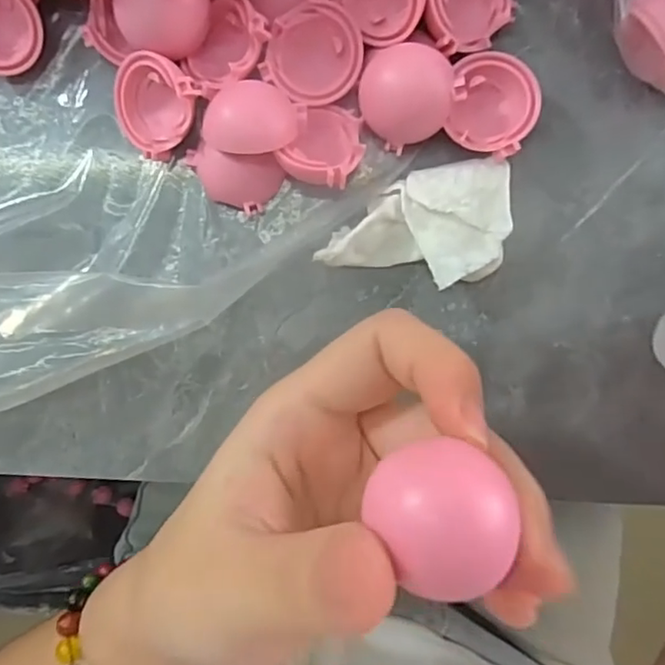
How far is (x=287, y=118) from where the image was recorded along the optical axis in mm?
178

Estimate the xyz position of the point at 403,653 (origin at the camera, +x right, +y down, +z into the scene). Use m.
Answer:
(0.035, 0.162, 0.320)

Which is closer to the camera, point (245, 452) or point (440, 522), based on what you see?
point (440, 522)

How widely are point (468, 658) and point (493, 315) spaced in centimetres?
22.1

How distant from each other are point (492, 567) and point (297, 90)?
5.64 inches

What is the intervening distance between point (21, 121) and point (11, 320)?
7.5 cm

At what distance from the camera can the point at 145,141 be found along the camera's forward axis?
184 millimetres

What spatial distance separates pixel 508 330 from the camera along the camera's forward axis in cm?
20.4

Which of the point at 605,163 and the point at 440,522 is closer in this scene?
the point at 440,522

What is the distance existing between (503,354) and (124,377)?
12.8cm

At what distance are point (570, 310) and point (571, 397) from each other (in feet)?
0.098

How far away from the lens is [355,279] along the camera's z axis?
0.201 meters

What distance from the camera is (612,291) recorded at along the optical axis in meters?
0.204

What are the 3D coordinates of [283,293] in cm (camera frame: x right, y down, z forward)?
(-1.7, -1.4, 20.0)

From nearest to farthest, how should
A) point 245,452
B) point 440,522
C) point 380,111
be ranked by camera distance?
point 440,522 → point 245,452 → point 380,111

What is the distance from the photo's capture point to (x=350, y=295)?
202 mm

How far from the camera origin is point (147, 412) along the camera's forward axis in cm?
20.3

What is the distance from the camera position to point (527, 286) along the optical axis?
203 mm

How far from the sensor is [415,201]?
18.8cm

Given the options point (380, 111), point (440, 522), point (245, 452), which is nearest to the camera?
point (440, 522)

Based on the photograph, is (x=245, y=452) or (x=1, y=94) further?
(x=1, y=94)

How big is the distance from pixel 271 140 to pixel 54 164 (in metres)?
0.078

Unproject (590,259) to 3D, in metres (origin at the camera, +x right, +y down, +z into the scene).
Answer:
(0.084, -0.025, 0.203)
